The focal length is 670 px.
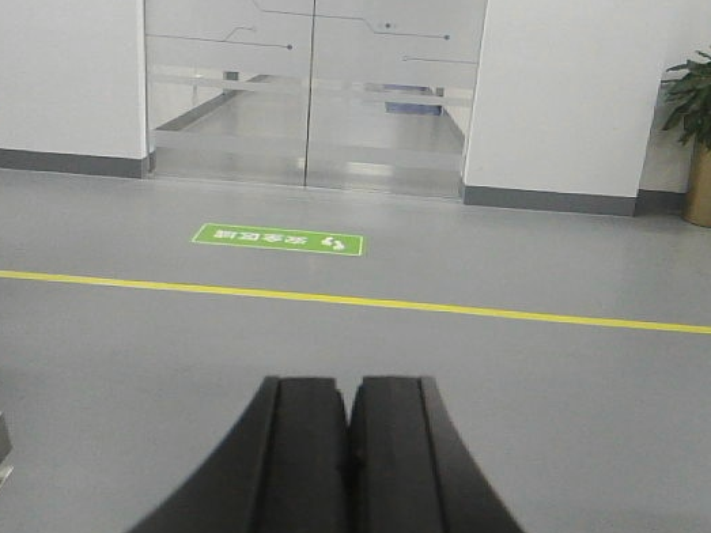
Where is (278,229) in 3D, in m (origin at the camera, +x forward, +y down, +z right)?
(3.143, -0.178, -0.367)

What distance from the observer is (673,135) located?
12.527ft

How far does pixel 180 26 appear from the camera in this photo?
11.784 feet

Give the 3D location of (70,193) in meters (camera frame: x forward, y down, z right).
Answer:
(3.447, -0.382, -1.499)

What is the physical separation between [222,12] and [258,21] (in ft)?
0.675

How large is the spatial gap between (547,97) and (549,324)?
1.694 m

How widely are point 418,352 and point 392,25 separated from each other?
6.965 ft

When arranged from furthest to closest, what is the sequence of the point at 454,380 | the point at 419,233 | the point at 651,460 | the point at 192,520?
the point at 419,233 > the point at 454,380 > the point at 651,460 > the point at 192,520

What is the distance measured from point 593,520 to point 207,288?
59.17 inches

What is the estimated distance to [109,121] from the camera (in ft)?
12.115

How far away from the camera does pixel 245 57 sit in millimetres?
3629

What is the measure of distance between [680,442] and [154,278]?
5.927ft

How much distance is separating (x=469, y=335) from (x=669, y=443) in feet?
2.254

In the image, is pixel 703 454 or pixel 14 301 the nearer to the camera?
pixel 703 454

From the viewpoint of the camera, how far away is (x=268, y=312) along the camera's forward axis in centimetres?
231.7

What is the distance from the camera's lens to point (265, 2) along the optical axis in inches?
138.79

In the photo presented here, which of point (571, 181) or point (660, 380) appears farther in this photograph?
point (571, 181)

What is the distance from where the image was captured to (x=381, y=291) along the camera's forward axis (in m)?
2.559

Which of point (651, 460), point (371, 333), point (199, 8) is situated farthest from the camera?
point (199, 8)

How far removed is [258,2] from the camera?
352.6 centimetres

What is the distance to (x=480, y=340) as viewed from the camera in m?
2.241

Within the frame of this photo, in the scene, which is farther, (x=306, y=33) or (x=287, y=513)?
(x=306, y=33)

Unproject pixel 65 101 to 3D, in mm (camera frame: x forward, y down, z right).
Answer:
(3658, -928, -1625)
